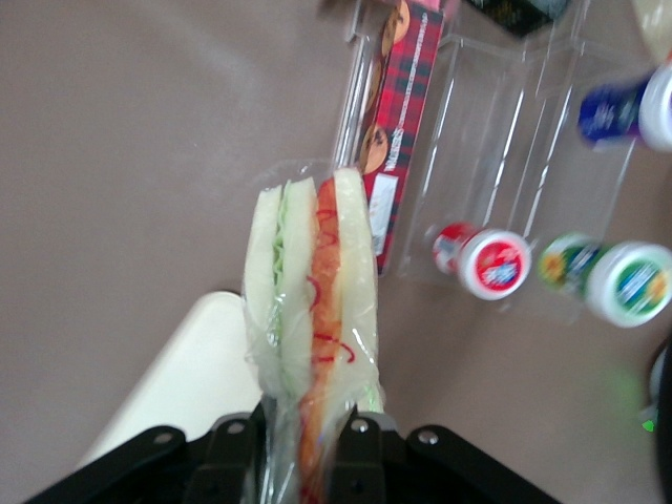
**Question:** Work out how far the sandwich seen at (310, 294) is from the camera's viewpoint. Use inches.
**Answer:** 5.9 in

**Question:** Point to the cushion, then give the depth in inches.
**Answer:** not in view

